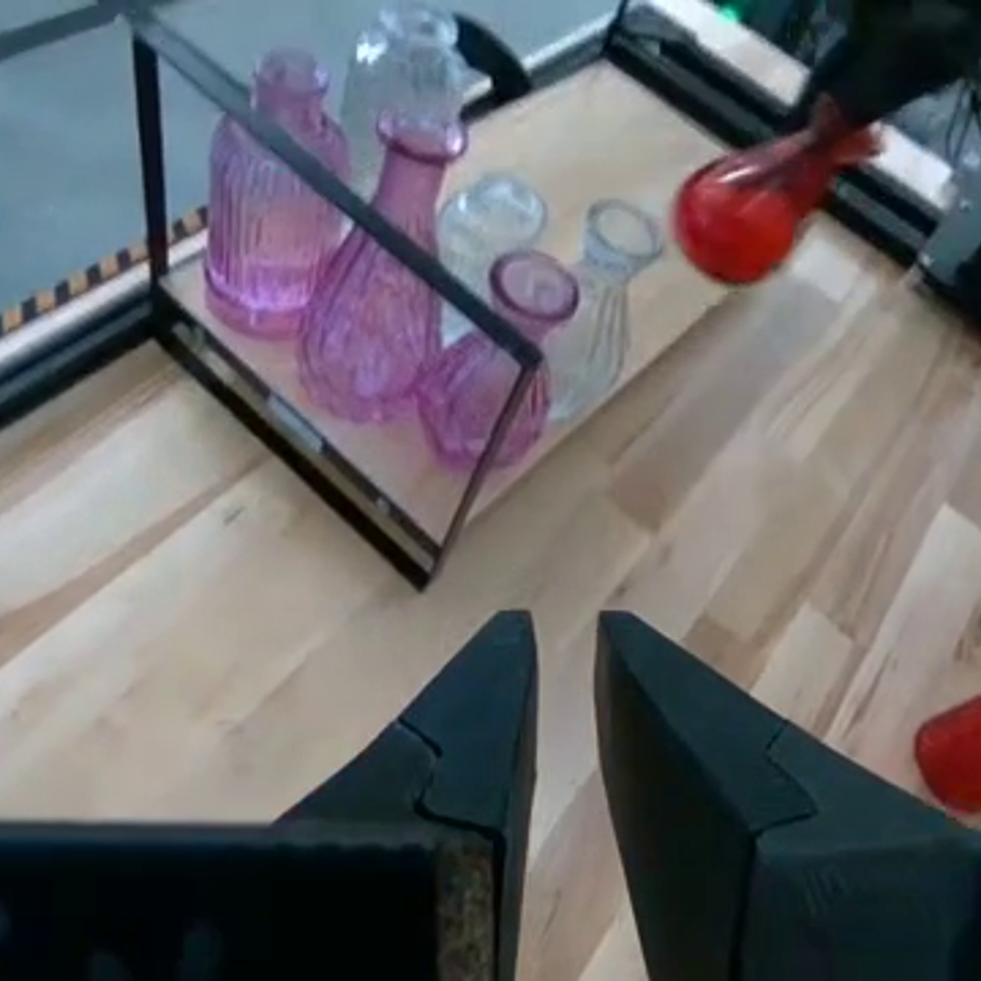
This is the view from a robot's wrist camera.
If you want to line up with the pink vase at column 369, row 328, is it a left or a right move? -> left
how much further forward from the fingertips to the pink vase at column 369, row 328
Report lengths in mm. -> 296 millimeters
